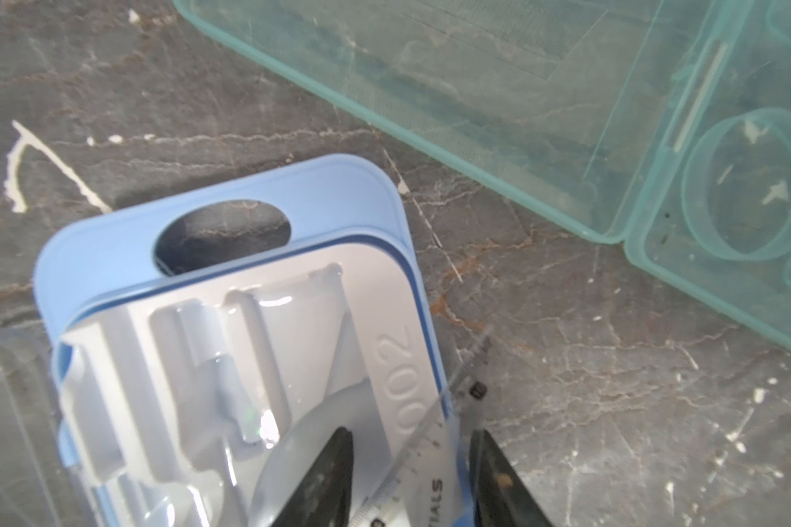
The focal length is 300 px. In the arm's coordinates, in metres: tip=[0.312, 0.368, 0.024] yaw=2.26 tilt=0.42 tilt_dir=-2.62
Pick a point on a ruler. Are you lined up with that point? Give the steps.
Ruler: at (429, 451)
Going straight down, the gripper lands at: (416, 441)
Error right in the picture ~ 0.002 m
Error up in the picture ~ 0.004 m
Picture right, in the arm's axes = (cos(yaw), sin(yaw)) = (cos(2.26), sin(2.26)) = (-0.636, 0.772)
Picture up, in the arm's axes = (-sin(yaw), cos(yaw)) = (-0.772, -0.636)
Move = error right * picture right + error up * picture up = 0.002 * (-0.636, 0.772) + 0.004 * (-0.772, -0.636) = (-0.004, -0.001) m
New position = tip + move = (0.312, 0.368) + (-0.004, -0.001) = (0.308, 0.367) m
Length of the move = sqrt((-0.004)**2 + (-0.001)**2) = 0.004 m
Lined up (within 0.02 m)? 0.004 < 0.02, so yes
